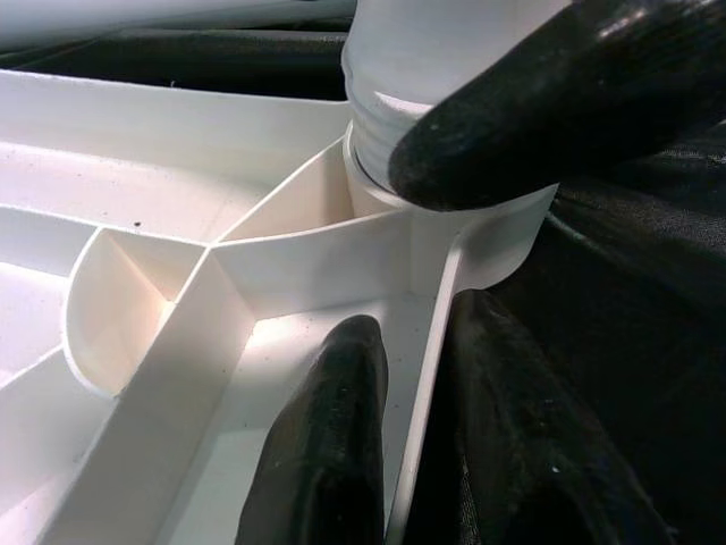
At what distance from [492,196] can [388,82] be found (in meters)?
0.033

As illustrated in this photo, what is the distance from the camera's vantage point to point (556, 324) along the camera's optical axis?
0.122 meters

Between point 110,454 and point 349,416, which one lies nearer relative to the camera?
point 349,416

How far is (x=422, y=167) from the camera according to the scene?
2.77 inches

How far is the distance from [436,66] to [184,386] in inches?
3.83

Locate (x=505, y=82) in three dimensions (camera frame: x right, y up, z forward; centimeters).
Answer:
(1.8, 2.5, 6.0)

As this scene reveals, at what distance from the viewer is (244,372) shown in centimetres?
13.7

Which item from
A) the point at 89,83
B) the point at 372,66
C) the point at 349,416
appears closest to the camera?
the point at 349,416

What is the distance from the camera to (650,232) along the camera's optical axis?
0.136 metres

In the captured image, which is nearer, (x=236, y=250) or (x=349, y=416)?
(x=349, y=416)

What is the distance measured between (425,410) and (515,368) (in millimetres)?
23

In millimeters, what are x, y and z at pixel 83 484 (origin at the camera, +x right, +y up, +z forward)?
(-57, -43, 92)

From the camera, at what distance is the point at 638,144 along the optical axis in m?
0.061

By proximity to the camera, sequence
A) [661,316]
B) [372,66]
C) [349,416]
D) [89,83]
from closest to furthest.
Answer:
[349,416]
[372,66]
[661,316]
[89,83]

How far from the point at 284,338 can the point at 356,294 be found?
26mm

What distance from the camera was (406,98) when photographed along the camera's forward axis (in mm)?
87

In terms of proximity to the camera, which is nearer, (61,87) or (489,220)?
(489,220)

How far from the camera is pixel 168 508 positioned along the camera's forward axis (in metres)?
0.113

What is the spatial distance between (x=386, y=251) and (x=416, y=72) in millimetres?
46

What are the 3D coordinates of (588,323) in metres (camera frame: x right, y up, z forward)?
(0.058, -0.014, 0.121)

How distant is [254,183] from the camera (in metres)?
0.180

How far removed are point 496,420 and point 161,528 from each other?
3.64 inches

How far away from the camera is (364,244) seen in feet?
0.381
